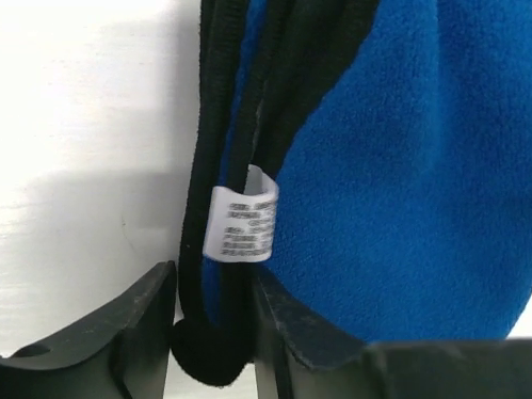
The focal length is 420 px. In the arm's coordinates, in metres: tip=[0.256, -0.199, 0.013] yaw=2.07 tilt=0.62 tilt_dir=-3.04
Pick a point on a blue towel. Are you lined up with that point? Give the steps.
Blue towel: pixel (416, 177)
Going straight down, the gripper lands at: (210, 271)
Offset right in the picture ≈ 0.067 m
Offset up in the picture ≈ 0.033 m
Picture right, in the arm's axes = (cos(yaw), sin(yaw)) = (cos(2.07), sin(2.07)) = (-0.479, 0.878)
Picture up, in the arm's axes = (-sin(yaw), cos(yaw)) = (-0.878, -0.479)
Move = offset right × picture right + offset up × picture up = 0.067 × (-0.479, 0.878) + 0.033 × (-0.878, -0.479) = (-0.061, 0.043) m
New position = tip + move = (0.256, -0.199) + (-0.061, 0.043) = (0.195, -0.156) m
Length of the move = √((-0.061)² + 0.043²) = 0.075 m
Lined up (within 0.02 m)? 0.075 ≥ 0.02, so no
